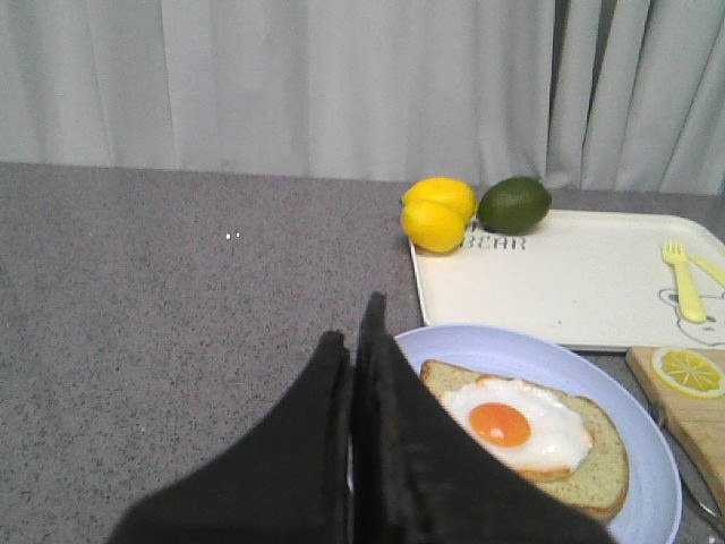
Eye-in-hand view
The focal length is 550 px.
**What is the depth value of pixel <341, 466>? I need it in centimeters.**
8.2

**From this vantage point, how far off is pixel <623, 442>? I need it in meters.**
0.395

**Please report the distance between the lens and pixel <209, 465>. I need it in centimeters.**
6.9

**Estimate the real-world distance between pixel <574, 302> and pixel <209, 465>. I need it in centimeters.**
54.8

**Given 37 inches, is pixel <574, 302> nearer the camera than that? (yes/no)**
Yes

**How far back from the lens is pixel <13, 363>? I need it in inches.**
17.7

